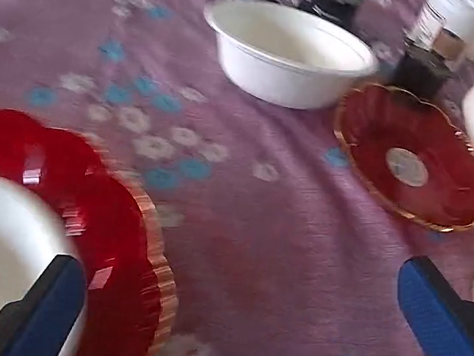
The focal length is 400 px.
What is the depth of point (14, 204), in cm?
17.6
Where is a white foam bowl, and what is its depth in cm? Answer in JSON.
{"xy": [325, 58], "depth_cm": 36.7}
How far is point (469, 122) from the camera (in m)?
0.347
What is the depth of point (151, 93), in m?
0.317
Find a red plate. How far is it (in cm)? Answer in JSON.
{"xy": [406, 150], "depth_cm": 35.8}
